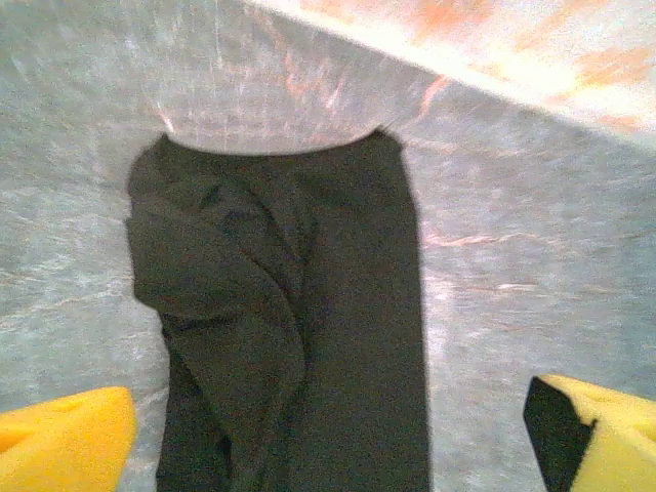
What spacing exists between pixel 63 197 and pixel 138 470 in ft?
0.54

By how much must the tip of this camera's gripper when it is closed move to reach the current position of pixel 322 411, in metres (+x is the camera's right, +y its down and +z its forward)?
(-0.002, 0.064, 0.147)

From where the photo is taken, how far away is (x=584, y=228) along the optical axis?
330 mm

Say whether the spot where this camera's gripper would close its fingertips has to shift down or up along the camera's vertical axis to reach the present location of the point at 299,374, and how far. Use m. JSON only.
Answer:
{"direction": "down", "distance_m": 0.037}

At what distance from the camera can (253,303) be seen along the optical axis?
22.8 cm

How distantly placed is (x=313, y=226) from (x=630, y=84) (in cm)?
28.1

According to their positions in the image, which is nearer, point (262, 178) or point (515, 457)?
point (262, 178)

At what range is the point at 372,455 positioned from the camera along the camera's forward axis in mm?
266

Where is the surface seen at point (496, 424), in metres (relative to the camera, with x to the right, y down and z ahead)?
(0.127, 0.130, 0.293)

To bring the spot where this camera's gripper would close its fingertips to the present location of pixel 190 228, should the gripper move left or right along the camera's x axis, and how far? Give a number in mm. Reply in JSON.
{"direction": "left", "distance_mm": 72}

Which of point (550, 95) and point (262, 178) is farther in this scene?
point (550, 95)

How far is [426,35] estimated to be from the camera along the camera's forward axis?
0.30m

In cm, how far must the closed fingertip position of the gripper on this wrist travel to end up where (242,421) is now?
14.5

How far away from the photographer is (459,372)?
0.29m

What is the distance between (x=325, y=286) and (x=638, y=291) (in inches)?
11.04

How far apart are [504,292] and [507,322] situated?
0.02m

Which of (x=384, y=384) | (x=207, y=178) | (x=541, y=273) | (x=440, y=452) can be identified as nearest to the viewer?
(x=207, y=178)

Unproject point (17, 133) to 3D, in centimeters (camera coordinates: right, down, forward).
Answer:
(-17.6, -6.5, 23.0)

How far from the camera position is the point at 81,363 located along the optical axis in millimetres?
228

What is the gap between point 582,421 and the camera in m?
0.07

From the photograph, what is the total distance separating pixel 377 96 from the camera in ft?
0.96

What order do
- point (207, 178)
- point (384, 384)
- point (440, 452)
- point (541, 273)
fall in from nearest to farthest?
point (207, 178) < point (384, 384) < point (440, 452) < point (541, 273)

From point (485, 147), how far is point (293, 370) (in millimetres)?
222

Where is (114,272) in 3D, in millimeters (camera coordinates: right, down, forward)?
(-123, 15, 237)

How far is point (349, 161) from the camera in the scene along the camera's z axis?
271 mm

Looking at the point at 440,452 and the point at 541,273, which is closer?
the point at 440,452

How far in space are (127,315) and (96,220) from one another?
59 millimetres
